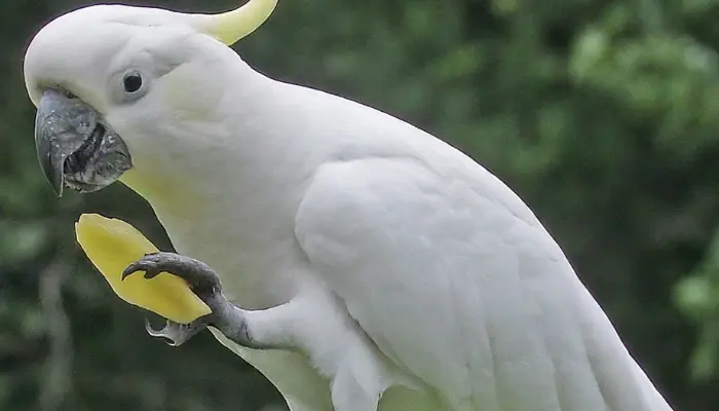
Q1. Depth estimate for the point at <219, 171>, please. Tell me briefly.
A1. Approximately 26.7 inches.

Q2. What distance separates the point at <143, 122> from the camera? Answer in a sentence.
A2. The depth is 25.8 inches.

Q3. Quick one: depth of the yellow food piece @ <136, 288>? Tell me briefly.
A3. Estimated at 26.3 inches.

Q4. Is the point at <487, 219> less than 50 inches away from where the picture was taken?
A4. Yes.

